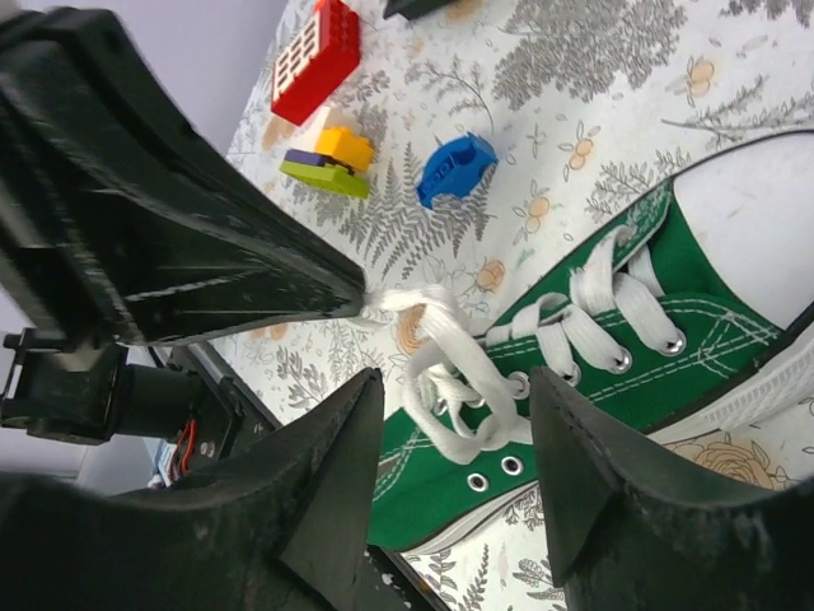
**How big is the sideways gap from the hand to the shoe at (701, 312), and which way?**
7.4 cm right

